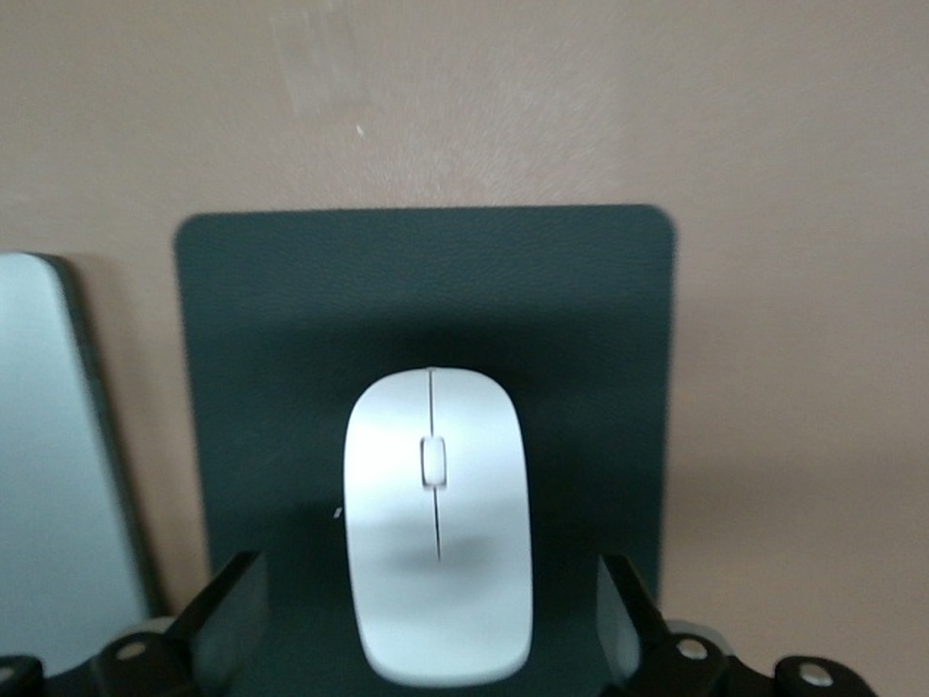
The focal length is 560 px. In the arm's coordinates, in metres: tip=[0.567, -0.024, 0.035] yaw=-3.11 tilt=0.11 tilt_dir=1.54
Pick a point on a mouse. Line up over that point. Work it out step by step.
Mouse: at (437, 487)
Going straight down, the gripper lands at: (437, 537)
Error right in the picture ≈ 0.001 m
Error up in the picture ≈ 0.016 m
Picture right, in the arm's axes = (cos(yaw), sin(yaw)) = (cos(-3.11), sin(-3.11)) = (-1.000, -0.032)
Picture up, in the arm's axes = (-sin(yaw), cos(yaw)) = (0.032, -1.000)
Move = error right × picture right + error up × picture up = 0.001 × (-1.000, -0.032) + 0.016 × (0.032, -1.000) = (0.000, -0.016) m
New position = tip + move = (0.567, -0.024) + (0.000, -0.016) = (0.567, -0.040) m
Distance to move = √(0.000² + (-0.016)²) = 0.016 m
Lined up before moving (within 0.02 m)? 0.016 < 0.02, so yes
